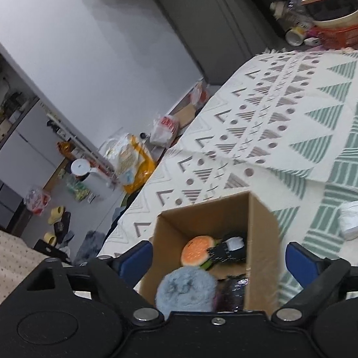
Operator: Which is closer to where the photo was taken from, the spot at pixel column 89, row 55 or the cardboard box located at column 264, row 231?
Robot: cardboard box located at column 264, row 231
Operator: Estimate how far from the lens the spot at pixel column 351, row 147 is. Give it in cm.
Robot: 30.8
Operator: What depth does the camera see the orange disc located at column 197, row 251 at in cm?
Robot: 33.9
Operator: Depth reading at the spot at pixel column 247, row 43 in cm?
Robot: 117.4
Operator: Estimate the real-world distance between the orange disc located at column 197, row 251 and the cardboard box located at column 264, row 231. Give it in cm.
Robot: 11.6
Operator: Say whether the spot at pixel column 321, row 243 sits closer to the lens than the spot at pixel column 210, row 7 does.
Robot: yes
